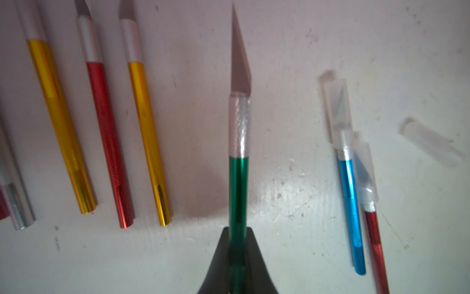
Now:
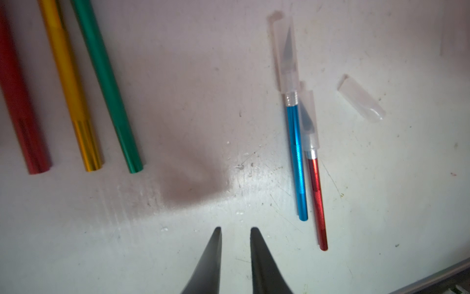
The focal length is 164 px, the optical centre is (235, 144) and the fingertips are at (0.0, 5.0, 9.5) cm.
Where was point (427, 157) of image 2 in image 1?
out of view
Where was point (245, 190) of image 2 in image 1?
[296, 240]
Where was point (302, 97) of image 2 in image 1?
[357, 149]
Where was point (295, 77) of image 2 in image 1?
[349, 132]
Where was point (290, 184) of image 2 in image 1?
[344, 234]
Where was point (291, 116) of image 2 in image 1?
[344, 169]
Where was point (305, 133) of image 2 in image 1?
[361, 186]
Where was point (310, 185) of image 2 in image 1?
[367, 237]
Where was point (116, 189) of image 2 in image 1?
[181, 237]
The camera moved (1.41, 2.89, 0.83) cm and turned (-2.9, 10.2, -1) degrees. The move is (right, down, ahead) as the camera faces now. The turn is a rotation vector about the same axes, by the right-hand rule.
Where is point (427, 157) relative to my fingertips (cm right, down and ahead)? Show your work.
In image 1: out of view, so can't triangulate
Depth by eye ≈ 17.0 cm
Right of the camera = (x - centre x) * depth / focal length = (427 - 235) * 17.0 / 164 = 19.9 cm
Down from the camera = (y - centre y) * depth / focal length = (157 - 144) * 17.0 / 164 = 1.3 cm
From the fingertips = (right, down, depth) - fingertips = (19.9, 1.3, 17.0) - (0.0, 5.0, 9.5) = (19.9, -3.7, 7.5) cm
If I closed now, would that point be between the fingertips? no
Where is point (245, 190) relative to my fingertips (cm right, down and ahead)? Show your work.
In image 1: (296, 240)
Lens distortion: small, but non-square pixels can throw off triangulation
Depth by eye ≈ 12.5 cm
Right of the camera ≈ 0.8 cm
Down from the camera ≈ 3.3 cm
From the fingertips = (right, down, depth) - fingertips = (0.8, 3.3, 12.5) - (0.0, 5.0, 9.5) = (0.8, -1.7, 3.0) cm
If I closed now, would that point be between the fingertips? no
